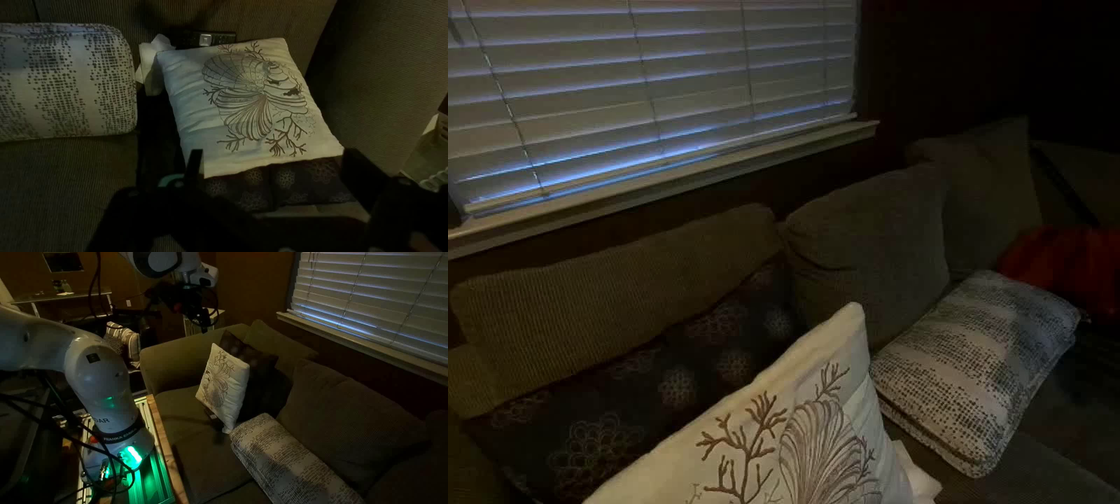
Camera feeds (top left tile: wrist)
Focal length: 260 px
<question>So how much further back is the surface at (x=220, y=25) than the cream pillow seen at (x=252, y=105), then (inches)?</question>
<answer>around 4.9 inches</answer>
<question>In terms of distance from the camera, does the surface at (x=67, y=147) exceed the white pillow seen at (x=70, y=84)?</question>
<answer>yes</answer>
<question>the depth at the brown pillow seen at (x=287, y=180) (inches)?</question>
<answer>around 26.0 inches</answer>
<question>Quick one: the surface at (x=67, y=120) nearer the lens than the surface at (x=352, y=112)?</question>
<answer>yes</answer>
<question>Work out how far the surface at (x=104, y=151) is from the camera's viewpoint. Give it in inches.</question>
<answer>around 28.5 inches</answer>
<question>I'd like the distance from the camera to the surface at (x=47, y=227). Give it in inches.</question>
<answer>around 22.7 inches</answer>
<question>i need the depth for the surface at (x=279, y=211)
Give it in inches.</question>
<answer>around 27.2 inches</answer>
